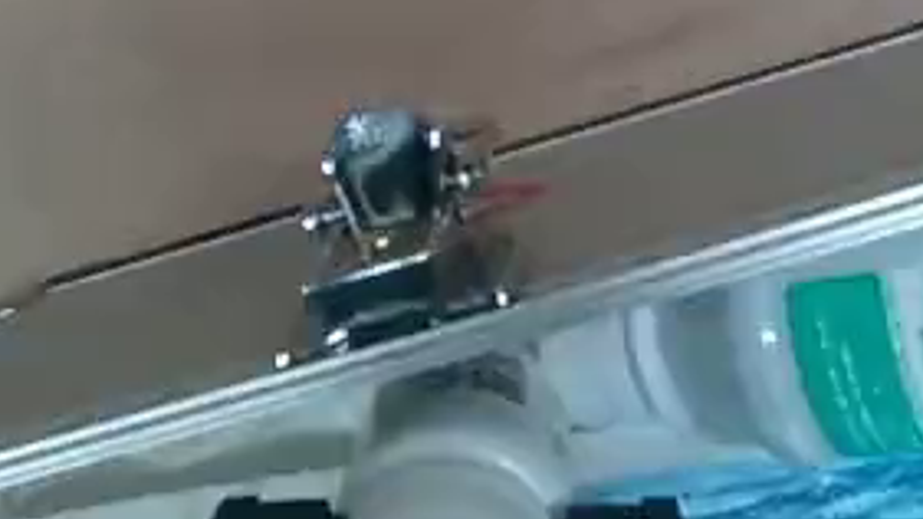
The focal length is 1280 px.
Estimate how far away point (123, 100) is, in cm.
28.4
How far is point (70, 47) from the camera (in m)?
0.282
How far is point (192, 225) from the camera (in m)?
0.289
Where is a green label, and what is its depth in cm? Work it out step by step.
Pixel: (842, 339)
Opposite edges: (801, 385), (899, 357)
Size in the image = sqrt((899 - 801)^2 + (385 - 357)^2) = 102 px
Physical size ≈ 1.4 cm
Depth = focal length * physical size / size in the image = 1280 * 1.4 / 102 = 17.6 cm
